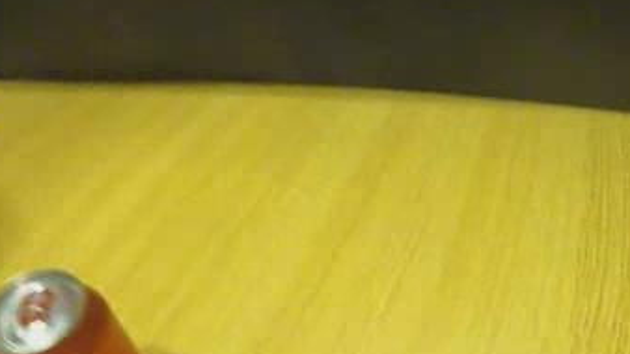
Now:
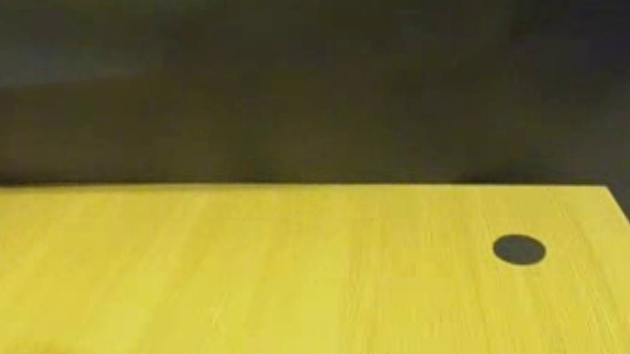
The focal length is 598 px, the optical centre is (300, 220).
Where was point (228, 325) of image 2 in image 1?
[400, 323]
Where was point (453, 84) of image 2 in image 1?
out of view
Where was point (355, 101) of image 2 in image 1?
out of view
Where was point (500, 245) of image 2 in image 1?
out of view
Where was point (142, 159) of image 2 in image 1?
[300, 60]
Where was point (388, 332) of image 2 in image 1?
out of view
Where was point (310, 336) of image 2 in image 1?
out of view
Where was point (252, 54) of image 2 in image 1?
out of view
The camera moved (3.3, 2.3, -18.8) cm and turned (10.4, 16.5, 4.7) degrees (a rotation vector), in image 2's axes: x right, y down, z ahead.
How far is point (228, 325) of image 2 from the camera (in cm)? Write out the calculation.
In image 1: (400, 323)
Lens distortion: too large to triangulate
Estimated depth ≈ 50.6 cm
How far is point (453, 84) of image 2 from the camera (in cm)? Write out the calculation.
In image 1: out of view, so can't triangulate
Estimated depth ≈ 59.1 cm
